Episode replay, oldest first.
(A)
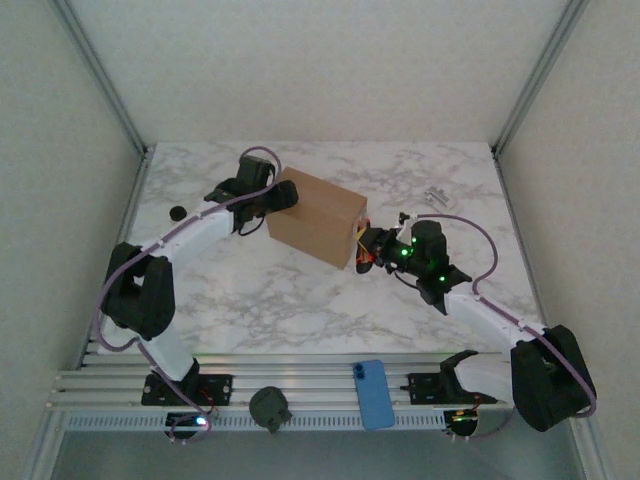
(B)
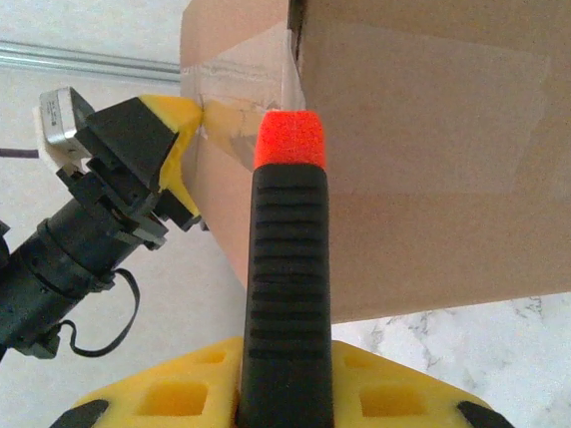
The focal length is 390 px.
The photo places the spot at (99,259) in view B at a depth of 0.27 m.
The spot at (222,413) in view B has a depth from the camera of 0.06 m.
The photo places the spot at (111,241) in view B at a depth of 0.26 m.
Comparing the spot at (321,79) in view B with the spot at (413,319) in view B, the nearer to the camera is the spot at (321,79) in view B.
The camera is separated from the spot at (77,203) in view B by 0.26 m.
